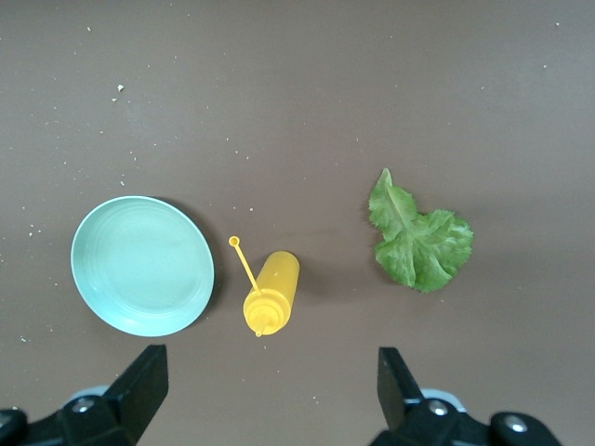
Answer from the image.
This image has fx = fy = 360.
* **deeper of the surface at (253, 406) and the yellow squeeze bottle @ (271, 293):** The surface at (253, 406)
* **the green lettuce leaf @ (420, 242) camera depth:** 0.463 meters
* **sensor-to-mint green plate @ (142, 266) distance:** 0.501 meters
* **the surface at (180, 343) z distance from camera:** 0.528 meters
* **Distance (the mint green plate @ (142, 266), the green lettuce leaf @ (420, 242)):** 0.379 meters
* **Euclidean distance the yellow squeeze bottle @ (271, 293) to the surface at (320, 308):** 0.166 meters
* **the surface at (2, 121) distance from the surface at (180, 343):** 0.388 meters
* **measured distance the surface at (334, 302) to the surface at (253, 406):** 0.210 meters
